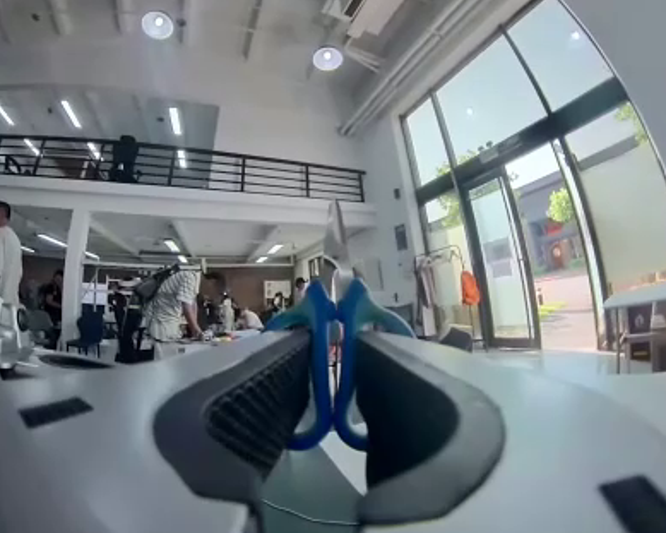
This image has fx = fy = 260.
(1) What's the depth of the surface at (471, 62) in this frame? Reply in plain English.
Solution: The surface at (471, 62) lies at roughly 298.3 cm from the camera.
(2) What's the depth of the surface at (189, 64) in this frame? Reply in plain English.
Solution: The surface at (189, 64) lies at roughly 402.0 cm from the camera.
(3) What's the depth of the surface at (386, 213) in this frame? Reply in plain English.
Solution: The surface at (386, 213) lies at roughly 483.8 cm from the camera.
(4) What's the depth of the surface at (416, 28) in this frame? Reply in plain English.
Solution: The surface at (416, 28) lies at roughly 318.7 cm from the camera.
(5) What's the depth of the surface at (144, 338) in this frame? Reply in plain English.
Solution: The surface at (144, 338) lies at roughly 270.6 cm from the camera.
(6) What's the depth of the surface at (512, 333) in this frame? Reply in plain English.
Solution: The surface at (512, 333) lies at roughly 312.0 cm from the camera.
